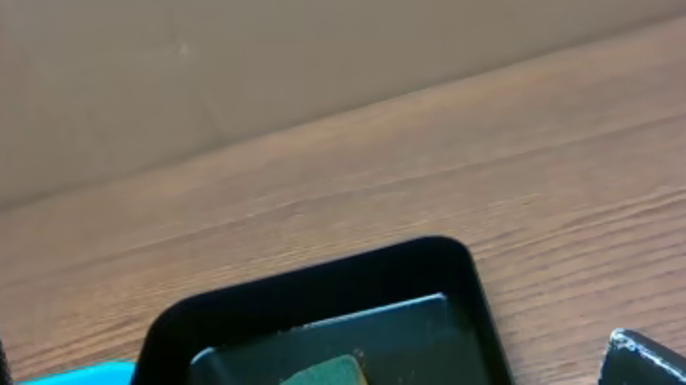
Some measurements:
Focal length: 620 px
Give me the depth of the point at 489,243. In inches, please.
Somewhere near 15.7in.
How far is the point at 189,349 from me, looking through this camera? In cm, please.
Roughly 37.5cm.
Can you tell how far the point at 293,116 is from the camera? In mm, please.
I'd say 642mm.
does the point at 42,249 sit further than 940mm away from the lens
nope
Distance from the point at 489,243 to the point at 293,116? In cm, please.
Looks like 30.4cm.
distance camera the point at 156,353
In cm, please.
Close to 34.8cm.
